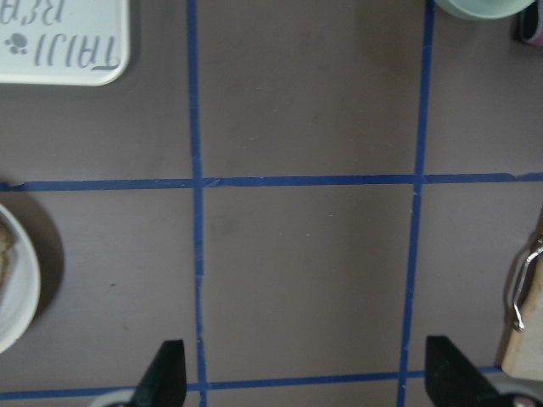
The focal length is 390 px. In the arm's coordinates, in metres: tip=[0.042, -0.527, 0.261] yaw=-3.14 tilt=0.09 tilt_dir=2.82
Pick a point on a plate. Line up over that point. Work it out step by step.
Plate: at (19, 288)
Going straight down, the gripper lands at: (264, 223)
Error right in the picture ~ -0.261 m
Error up in the picture ~ -0.062 m
Picture right, in the arm's axes = (cos(yaw), sin(yaw)) = (cos(-3.14), sin(-3.14)) = (-1.000, -0.002)
Picture up, in the arm's axes = (-sin(yaw), cos(yaw)) = (0.002, -1.000)
Move = error right * picture right + error up * picture up = -0.261 * (-1.000, -0.002) + (-0.062) * (0.002, -1.000) = (0.261, 0.063) m
Target = tip + move = (0.042, -0.527) + (0.261, 0.063) = (0.303, -0.464) m
Length of the move = sqrt(0.261**2 + 0.063**2) = 0.268 m
Lined up to begin with (within 0.02 m)? 0.268 >= 0.02, so no
